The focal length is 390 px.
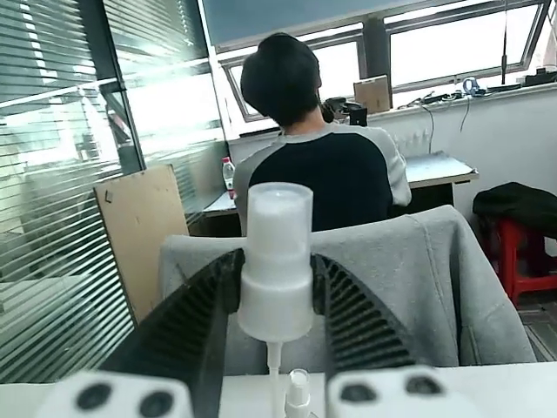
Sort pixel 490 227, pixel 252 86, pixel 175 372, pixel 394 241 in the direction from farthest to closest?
pixel 490 227 > pixel 252 86 > pixel 394 241 > pixel 175 372

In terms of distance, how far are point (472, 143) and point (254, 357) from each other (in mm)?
2117

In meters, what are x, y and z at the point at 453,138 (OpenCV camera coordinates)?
(0.962, -0.418, 2.310)

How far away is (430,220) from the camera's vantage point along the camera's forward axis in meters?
0.60

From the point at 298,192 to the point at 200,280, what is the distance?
0.04 meters

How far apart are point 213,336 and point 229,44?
99.58 inches

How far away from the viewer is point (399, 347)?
88 millimetres

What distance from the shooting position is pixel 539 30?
7.473 feet

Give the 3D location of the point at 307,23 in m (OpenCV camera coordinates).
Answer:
(0.103, -1.081, 2.287)

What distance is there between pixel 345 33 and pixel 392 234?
2.28 meters

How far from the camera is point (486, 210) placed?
1.89 metres

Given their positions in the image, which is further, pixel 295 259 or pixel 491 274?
pixel 491 274

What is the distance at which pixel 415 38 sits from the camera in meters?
2.44

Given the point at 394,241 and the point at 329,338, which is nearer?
the point at 329,338

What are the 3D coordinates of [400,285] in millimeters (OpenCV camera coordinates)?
(168, 115, 595)

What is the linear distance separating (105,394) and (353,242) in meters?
0.53

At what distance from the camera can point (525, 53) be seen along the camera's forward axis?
234.5cm

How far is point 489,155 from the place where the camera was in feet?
7.52

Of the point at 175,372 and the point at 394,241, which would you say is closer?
the point at 175,372

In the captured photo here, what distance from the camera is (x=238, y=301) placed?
0.13 meters

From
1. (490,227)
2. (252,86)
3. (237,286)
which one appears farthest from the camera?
(490,227)

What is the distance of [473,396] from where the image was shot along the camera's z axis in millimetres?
492

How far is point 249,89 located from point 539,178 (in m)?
2.02
